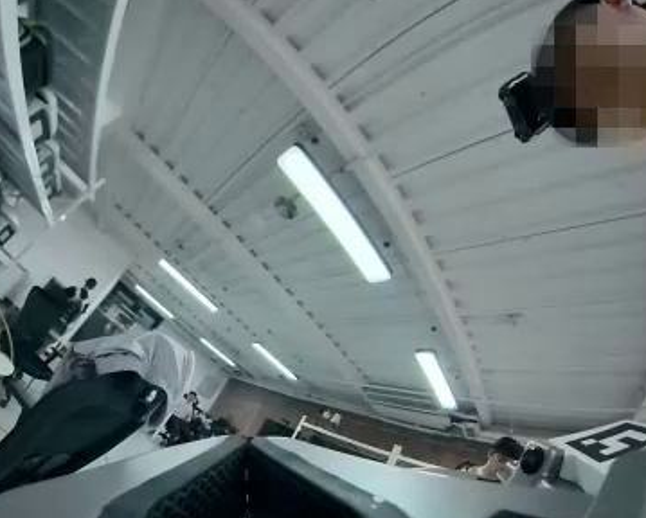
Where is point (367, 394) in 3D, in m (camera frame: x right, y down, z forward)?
(0.852, 2.256, 4.363)

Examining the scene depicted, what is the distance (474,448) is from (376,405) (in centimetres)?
172.8

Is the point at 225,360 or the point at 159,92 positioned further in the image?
the point at 225,360

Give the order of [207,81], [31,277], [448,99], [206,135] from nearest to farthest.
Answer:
1. [448,99]
2. [207,81]
3. [206,135]
4. [31,277]

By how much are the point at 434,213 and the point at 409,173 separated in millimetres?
355

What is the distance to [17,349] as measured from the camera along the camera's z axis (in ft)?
4.076

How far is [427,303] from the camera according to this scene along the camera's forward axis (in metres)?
2.721

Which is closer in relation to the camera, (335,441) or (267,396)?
(335,441)

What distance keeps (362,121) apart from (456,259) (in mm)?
1292

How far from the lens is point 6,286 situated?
2.674 metres

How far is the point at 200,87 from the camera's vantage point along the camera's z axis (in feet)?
6.508

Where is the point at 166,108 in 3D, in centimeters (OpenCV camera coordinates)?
(-139.5, -152.4, 222.3)

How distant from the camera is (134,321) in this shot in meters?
4.116

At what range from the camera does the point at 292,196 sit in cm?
233.1

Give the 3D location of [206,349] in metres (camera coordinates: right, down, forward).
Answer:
(-2.102, 1.661, 4.458)

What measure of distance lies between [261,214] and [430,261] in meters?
1.461

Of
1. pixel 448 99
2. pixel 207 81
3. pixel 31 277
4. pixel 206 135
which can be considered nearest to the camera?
pixel 448 99

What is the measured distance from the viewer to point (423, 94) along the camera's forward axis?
5.248ft

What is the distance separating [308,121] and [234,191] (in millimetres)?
1159

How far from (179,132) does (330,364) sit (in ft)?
12.724

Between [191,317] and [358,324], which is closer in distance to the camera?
[358,324]

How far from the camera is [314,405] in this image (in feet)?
15.661

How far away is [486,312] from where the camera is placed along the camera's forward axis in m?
2.473
